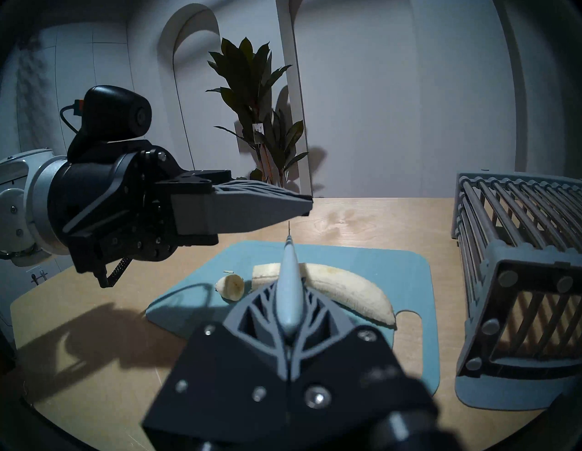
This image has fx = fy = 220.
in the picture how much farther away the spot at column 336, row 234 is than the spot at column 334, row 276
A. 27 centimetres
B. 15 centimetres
B. 15 centimetres

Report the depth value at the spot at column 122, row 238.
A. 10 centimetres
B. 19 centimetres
A. 10 centimetres

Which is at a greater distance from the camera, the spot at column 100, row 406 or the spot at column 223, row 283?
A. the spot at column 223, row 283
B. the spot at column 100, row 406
A. the spot at column 223, row 283

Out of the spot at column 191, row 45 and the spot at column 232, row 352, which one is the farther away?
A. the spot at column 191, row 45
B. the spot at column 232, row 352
A. the spot at column 191, row 45

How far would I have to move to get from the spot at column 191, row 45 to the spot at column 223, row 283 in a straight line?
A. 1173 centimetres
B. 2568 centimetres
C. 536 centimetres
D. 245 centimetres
D. 245 centimetres

